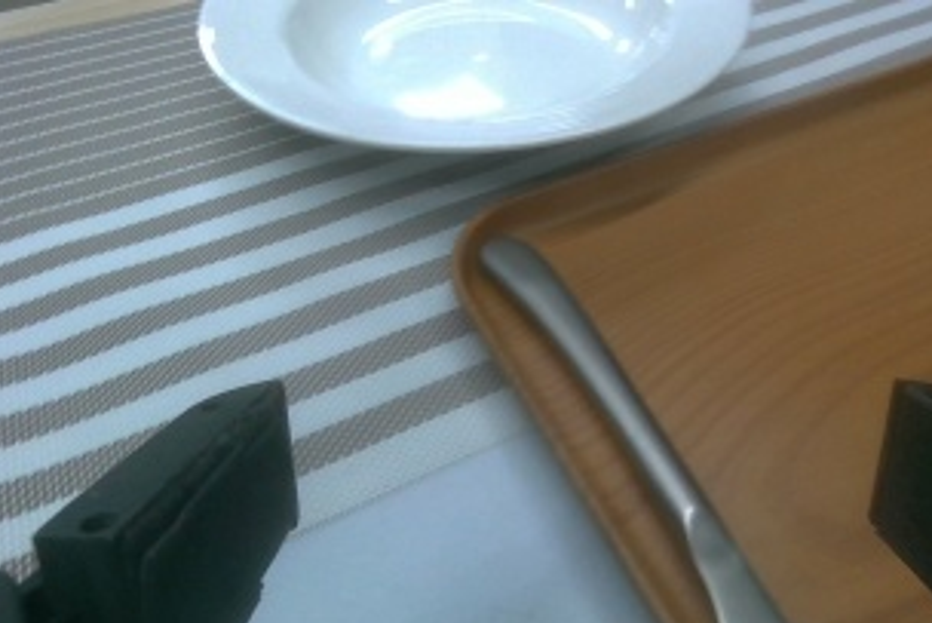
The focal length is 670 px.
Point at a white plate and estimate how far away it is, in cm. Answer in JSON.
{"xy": [421, 75], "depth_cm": 27.6}
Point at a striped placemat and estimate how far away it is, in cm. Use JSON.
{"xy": [188, 253], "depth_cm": 22.1}
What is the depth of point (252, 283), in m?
0.213
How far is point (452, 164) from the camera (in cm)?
24.8
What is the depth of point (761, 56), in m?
0.287
